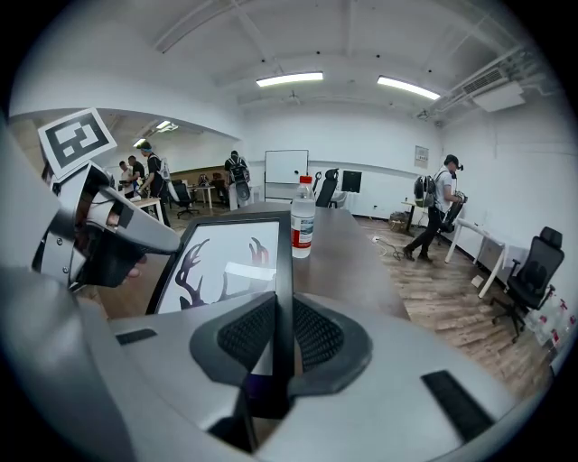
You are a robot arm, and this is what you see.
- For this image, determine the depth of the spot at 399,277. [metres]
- about 1.336 m
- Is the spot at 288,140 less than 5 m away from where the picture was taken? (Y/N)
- Y
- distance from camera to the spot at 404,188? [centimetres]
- about 289.2 cm
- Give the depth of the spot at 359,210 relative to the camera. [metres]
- about 3.488 m
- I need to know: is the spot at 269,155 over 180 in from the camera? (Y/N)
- N
